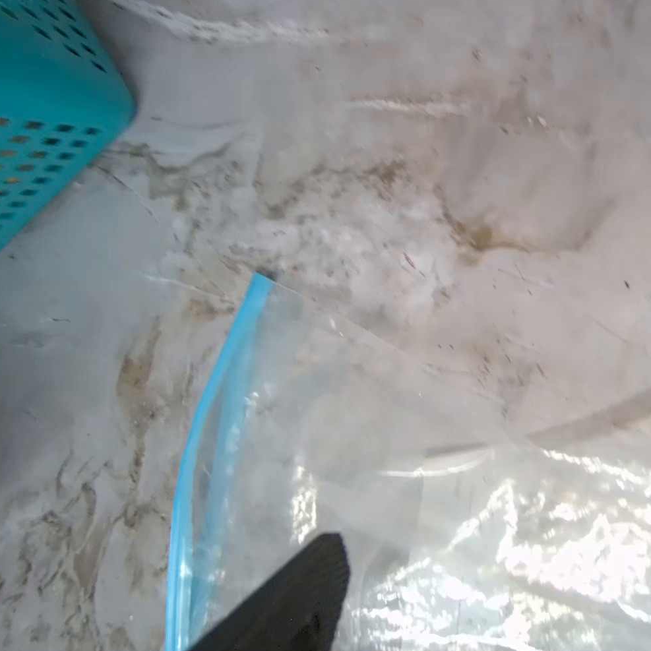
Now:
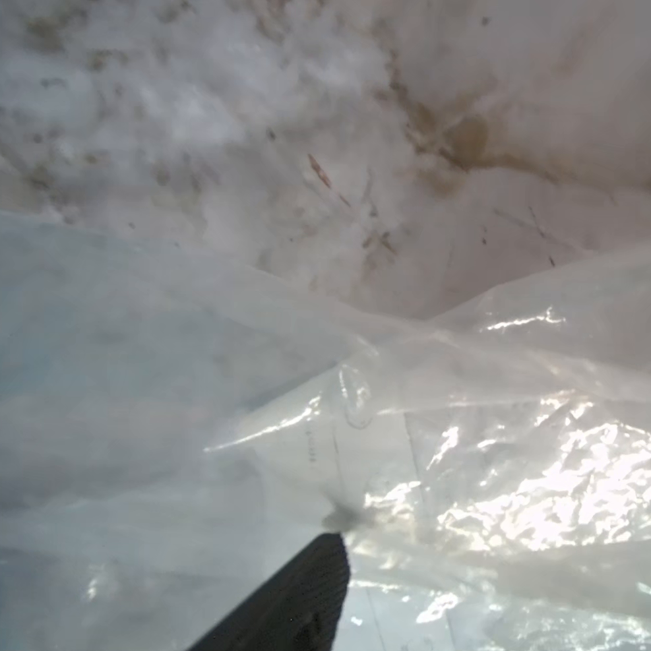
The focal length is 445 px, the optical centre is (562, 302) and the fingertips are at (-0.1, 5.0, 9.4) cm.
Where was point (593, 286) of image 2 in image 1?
[554, 305]
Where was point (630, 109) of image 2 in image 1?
[561, 211]
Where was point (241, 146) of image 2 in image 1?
[370, 252]
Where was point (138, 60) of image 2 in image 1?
[320, 217]
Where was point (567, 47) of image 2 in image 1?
[527, 186]
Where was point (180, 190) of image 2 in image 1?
[339, 278]
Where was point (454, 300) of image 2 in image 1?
[481, 320]
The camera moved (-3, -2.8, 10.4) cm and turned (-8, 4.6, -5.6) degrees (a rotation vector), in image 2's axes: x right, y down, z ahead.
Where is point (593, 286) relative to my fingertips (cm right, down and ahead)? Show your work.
Match in image 1: (554, 305)
Lens distortion: small
Corrected for the turn = (554, 305) rotated by (8, -4.6, 5.6) degrees = (521, 240)
Shift in x = 521 - 593 = -72 px
Pixels from centre = 521 - 562 = -41 px
Depth = (focal length * move right - pixels from centre * move ahead) / shift = (445 * (-3) - (-41) * 10.4) / (-72) = (-1335 - (-426.4)) / (-72) = -908.6 / (-72) = 12.6 cm
Right of the camera = (x - centre x) * depth / focal length = (593 - 562) * 12.6 / 445 = 0.9 cm
Down from the camera = (y - centre y) * depth / focal length = (286 - 302) * 12.6 / 445 = -0.5 cm
Offset = (right, down, depth) - fingertips = (0.9, -0.5, 12.6) - (-0.1, 5.0, 9.4) = (1.0, -5.5, 3.2) cm
Between the fingers? no
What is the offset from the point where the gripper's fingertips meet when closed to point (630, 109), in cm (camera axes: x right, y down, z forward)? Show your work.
Match in image 1: (561, 211)
Lens distortion: small
Corrected for the turn = (561, 211) rotated by (8, -4.6, 5.6) degrees = (537, 142)
Shift in x = 537 - 630 = -93 px
Pixels from centre = 537 - 562 = -25 px
Depth = (focal length * move right - pixels from centre * move ahead) / shift = (445 * (-3) - (-25) * 10.4) / (-93) = (-1335 - (-260)) / (-93) = -1075 / (-93) = 11.6 cm
Right of the camera ~ 1.8 cm
Down from the camera ~ -4.7 cm
Offset = (right, down, depth) - fingertips = (1.8, -4.7, 11.6) - (-0.1, 5.0, 9.4) = (1.9, -9.7, 2.2) cm
Between the fingers? no
